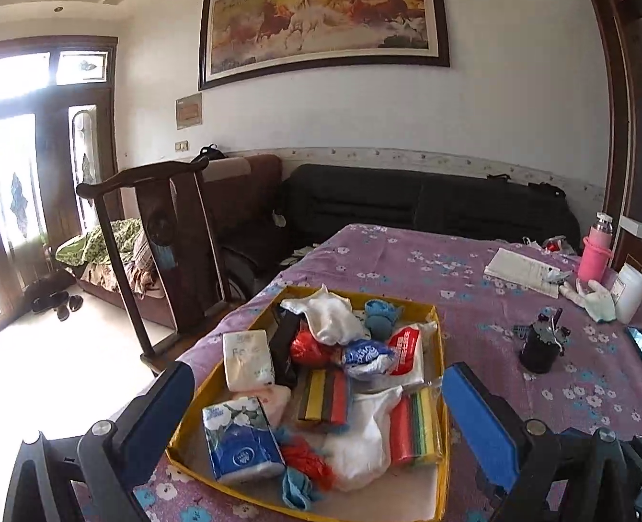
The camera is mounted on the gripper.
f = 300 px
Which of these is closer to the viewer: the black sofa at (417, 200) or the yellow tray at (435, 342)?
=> The yellow tray, by the look of it.
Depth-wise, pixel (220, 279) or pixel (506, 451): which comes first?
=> Going with pixel (506, 451).
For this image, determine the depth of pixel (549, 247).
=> It's roughly 118 cm from the lens.
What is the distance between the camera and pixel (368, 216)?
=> Pixel (368, 216) sits about 169 cm away.
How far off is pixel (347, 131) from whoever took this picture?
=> It's roughly 182 cm from the lens.
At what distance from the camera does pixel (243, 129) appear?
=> 206 cm, roughly.
